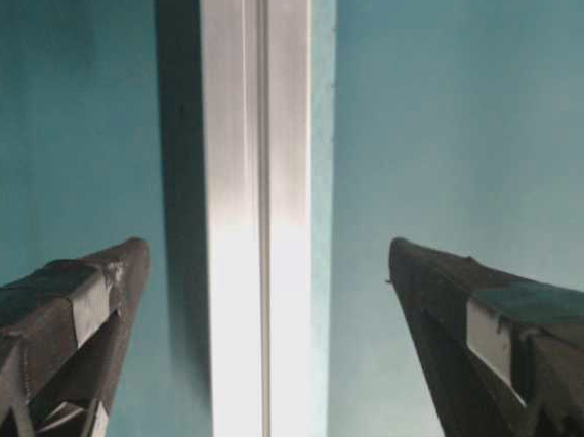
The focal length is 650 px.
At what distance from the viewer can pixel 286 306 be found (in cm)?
20.9

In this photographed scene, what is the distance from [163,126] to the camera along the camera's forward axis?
0.719 feet

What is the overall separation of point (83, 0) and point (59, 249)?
83 millimetres

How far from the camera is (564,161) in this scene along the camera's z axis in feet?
0.724

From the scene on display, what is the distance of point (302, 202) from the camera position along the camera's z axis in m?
0.199

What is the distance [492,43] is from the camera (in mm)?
213

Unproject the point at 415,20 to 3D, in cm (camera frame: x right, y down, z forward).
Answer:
(4.0, -6.4, 21.2)

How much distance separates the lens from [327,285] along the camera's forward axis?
0.233m

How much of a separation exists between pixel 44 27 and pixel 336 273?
0.128 metres

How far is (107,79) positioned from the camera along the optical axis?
21.3cm

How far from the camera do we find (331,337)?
0.784 feet

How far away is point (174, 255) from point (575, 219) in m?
0.139

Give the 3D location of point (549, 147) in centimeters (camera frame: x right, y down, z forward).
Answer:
(8.6, -2.4, 22.0)

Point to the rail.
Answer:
[258,235]

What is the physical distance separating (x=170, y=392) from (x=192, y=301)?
38 mm
